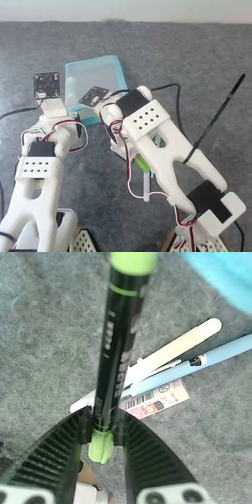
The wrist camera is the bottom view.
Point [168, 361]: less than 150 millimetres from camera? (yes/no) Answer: No.
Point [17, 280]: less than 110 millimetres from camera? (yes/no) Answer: No.
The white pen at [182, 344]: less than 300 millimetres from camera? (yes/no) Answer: Yes.
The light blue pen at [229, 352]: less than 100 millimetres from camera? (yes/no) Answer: No.
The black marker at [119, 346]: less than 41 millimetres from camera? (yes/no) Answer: No.
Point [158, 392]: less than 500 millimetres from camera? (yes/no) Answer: Yes.
